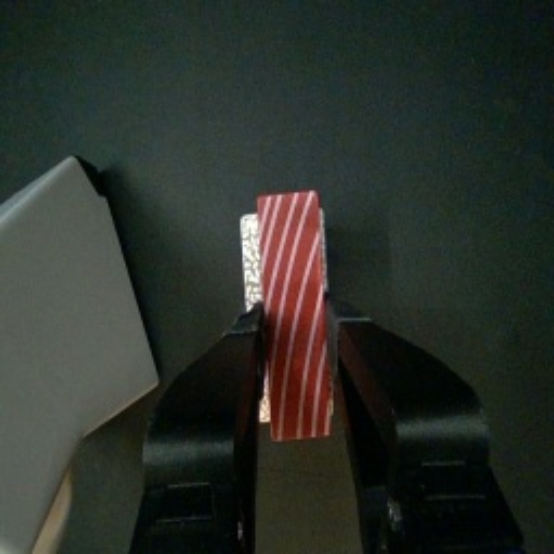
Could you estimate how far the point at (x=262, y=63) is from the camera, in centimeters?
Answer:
18.9
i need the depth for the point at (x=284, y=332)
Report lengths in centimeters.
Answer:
12.9
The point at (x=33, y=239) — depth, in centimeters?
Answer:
13.6
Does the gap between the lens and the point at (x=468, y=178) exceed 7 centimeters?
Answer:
Yes
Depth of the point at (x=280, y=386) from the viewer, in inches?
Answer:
5.1
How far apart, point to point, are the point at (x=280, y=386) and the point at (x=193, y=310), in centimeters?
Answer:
8.6
